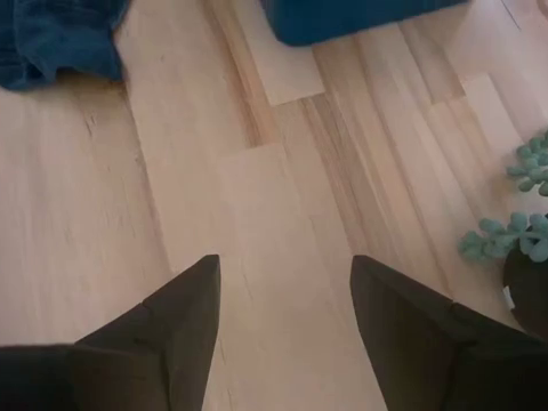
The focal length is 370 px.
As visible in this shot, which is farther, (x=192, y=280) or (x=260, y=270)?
(x=260, y=270)

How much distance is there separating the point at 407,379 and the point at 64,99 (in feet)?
0.90

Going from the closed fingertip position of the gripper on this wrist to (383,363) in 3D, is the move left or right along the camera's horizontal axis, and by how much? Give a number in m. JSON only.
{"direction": "right", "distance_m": 0.021}

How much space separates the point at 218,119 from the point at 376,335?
0.656 feet

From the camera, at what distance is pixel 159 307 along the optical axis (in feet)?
0.23

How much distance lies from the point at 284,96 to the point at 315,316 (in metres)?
0.15

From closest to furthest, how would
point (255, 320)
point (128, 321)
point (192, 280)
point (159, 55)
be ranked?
1. point (128, 321)
2. point (192, 280)
3. point (255, 320)
4. point (159, 55)

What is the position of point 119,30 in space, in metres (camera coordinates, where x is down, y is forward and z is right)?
(-0.131, 0.270, -0.116)

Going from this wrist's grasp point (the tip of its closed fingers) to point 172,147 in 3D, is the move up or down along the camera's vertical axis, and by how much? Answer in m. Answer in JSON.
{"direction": "up", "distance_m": 0.059}

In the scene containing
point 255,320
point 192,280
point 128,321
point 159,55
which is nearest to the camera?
point 128,321

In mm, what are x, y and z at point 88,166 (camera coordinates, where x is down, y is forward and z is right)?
(-27, 242, -125)

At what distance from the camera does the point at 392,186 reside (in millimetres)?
252

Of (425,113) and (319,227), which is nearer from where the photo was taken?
(319,227)

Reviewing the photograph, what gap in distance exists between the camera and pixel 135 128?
9.89 inches

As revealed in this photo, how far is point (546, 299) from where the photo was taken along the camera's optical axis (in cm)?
18.6

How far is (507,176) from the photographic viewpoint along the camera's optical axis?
26.0 cm

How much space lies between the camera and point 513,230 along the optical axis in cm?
19.7

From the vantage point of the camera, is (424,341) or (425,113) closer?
(424,341)

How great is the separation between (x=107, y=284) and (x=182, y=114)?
0.406 feet

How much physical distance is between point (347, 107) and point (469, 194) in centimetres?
10.1

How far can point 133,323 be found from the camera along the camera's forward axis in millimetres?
63

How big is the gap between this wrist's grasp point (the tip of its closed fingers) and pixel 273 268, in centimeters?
12.6

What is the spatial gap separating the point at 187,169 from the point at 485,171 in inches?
8.00

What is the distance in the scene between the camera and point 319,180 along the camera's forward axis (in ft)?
0.82

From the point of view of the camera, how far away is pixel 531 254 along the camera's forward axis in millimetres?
185

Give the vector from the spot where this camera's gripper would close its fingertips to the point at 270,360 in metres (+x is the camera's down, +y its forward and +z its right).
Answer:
(0.073, 0.110, -0.007)

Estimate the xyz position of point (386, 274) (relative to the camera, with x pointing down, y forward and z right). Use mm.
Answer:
(17, 93, 28)
